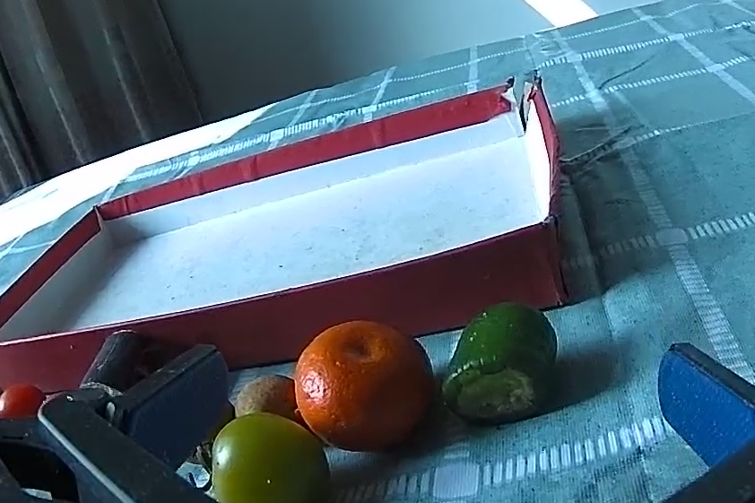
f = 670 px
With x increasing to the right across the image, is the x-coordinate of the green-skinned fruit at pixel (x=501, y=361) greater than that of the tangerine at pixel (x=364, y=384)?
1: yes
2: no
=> 1: yes
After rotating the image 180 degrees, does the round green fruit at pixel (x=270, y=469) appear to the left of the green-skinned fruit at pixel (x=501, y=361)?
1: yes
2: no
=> 2: no
